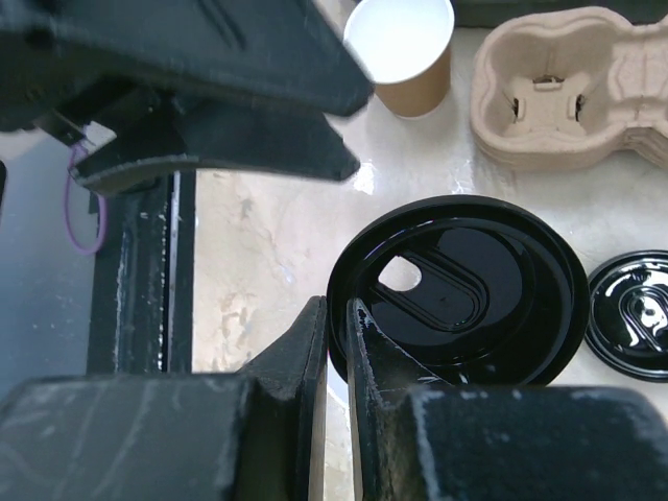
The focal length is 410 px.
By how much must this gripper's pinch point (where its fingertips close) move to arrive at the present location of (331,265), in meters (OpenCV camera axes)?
(-0.009, -0.009, 0.255)

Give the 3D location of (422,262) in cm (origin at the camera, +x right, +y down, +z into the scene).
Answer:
(3.0, 0.2, 15.6)

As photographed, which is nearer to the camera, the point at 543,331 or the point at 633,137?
the point at 543,331

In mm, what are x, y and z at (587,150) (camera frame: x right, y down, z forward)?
(162, -70, 269)

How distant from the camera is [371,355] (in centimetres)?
9.0

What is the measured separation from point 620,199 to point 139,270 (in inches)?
19.53

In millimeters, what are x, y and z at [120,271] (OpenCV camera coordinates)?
(-271, 18, 498)

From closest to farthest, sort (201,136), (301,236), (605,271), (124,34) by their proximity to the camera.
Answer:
(124,34) → (201,136) → (605,271) → (301,236)

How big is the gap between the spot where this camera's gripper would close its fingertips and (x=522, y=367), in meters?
0.077

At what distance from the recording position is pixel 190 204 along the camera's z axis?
485mm

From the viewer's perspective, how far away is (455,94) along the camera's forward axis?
386mm

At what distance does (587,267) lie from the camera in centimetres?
32.3

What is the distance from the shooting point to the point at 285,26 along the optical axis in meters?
0.107

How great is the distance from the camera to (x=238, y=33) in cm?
10.6

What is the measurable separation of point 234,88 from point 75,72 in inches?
1.77

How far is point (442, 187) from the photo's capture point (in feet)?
1.236

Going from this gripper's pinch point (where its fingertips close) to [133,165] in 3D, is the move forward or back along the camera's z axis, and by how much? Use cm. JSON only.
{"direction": "forward", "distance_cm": 2.4}

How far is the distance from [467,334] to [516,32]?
0.813 feet

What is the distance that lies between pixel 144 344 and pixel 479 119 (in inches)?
16.51

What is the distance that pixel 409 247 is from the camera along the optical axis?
14.7 centimetres

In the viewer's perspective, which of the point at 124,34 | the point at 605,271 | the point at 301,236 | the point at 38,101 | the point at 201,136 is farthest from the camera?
the point at 301,236

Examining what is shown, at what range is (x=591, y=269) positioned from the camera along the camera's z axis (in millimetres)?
322

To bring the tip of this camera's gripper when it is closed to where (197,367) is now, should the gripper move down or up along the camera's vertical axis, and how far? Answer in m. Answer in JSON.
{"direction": "down", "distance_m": 0.103}

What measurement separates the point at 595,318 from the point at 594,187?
111mm

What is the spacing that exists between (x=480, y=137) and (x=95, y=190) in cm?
24.5

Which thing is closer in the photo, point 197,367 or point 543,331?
point 543,331

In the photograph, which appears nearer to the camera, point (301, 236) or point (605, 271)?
point (605, 271)
